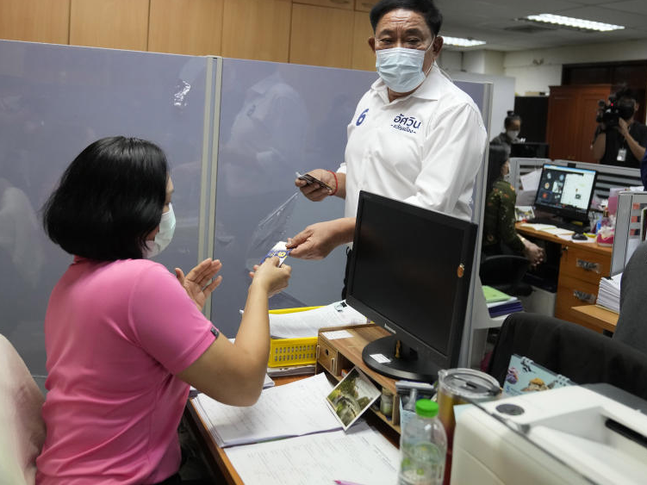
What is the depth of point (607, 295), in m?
2.54
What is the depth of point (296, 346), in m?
1.59
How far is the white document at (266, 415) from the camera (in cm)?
131.4
